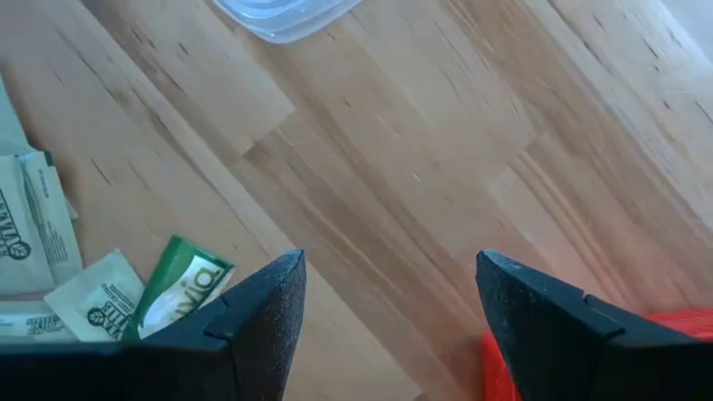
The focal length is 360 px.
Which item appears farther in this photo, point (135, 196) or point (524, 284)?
point (135, 196)

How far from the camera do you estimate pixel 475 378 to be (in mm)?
180

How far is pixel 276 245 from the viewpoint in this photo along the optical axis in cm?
17.5

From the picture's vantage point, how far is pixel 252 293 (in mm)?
77

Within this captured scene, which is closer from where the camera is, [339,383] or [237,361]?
[237,361]

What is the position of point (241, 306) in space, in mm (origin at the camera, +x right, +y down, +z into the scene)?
(-23, 21, 71)

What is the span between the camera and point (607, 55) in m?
0.19

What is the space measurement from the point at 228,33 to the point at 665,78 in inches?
8.85

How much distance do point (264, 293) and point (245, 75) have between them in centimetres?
13.3

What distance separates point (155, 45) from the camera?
6.84 inches

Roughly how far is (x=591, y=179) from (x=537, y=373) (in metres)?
0.14

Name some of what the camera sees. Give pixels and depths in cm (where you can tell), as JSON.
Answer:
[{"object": "green packet", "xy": [183, 292], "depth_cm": 16.8}, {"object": "container", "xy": [283, 13]}]

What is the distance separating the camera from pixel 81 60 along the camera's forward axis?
0.17 meters

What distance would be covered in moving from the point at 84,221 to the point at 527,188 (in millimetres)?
218

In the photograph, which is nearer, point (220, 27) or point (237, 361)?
point (237, 361)

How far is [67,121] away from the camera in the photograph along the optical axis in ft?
0.56

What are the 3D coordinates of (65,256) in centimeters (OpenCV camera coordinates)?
(-13.9, 2.6, 16.9)

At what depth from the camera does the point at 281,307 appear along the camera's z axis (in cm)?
8.2
